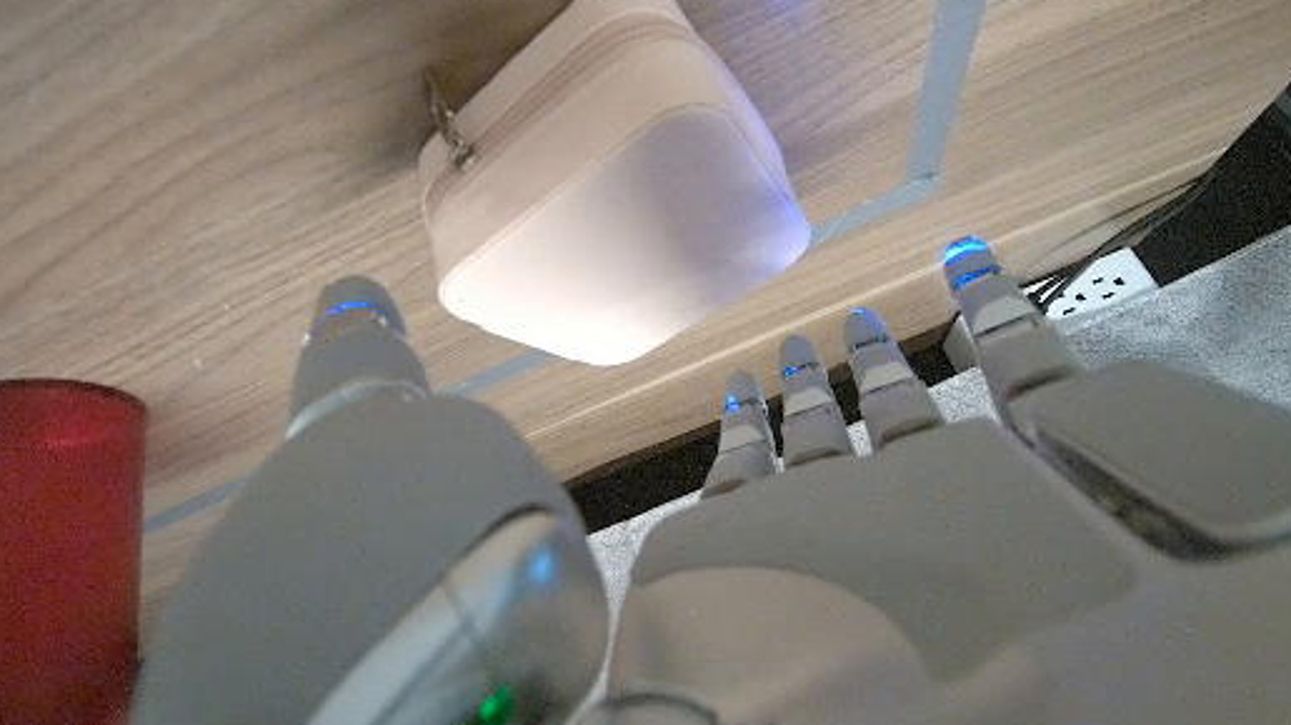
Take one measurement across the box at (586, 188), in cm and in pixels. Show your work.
True span ≈ 9.7 cm
Edges: (501, 71), (686, 326)
Apparent span = sqrt((686 - 501)^2 + (326 - 71)^2) = 315 px
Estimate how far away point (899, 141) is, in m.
0.241
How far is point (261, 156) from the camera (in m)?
0.160
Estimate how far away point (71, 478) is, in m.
0.199
